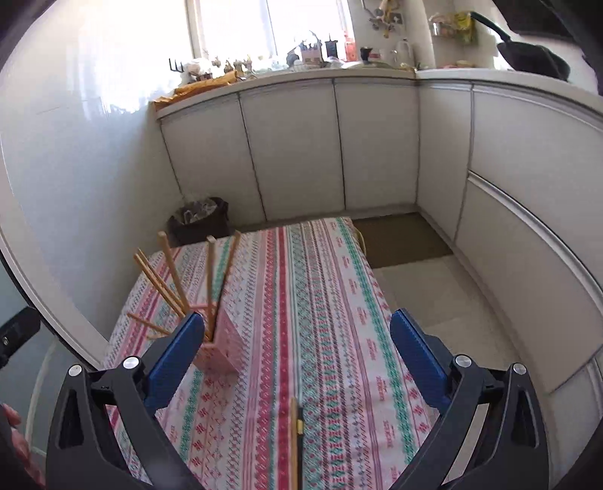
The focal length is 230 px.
1. Tell me how far into the scene the spot at (x=457, y=336) sits, measured from the camera. Measure in centimeters.
58.0 cm
2. From this vantage point, how far off is the spot at (x=331, y=98) (centimeters)?
81.6 cm
3. What's the distance from my viewpoint to the spot at (x=390, y=148) (centimeters)?
94.8 cm
4. Identify whichever of the spot at (x=429, y=399) and the spot at (x=173, y=291) lies farther from the camera.
the spot at (x=173, y=291)
5. Distance from the spot at (x=177, y=115) to the spot at (x=173, y=291) (centimeters)?
80.4 cm
6. Along the optical axis, what's the offset from the spot at (x=228, y=356) to the spot at (x=177, y=115) (centimeters)?
51.2 cm
